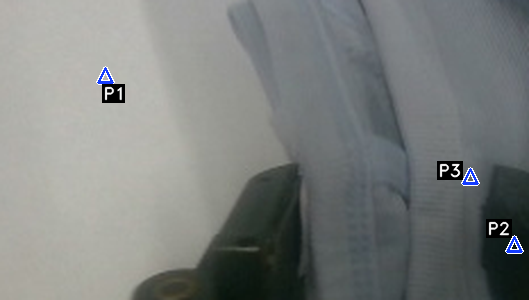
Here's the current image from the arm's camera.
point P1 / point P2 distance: 10.4cm
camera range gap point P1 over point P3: 4.3cm
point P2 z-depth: 7.4cm
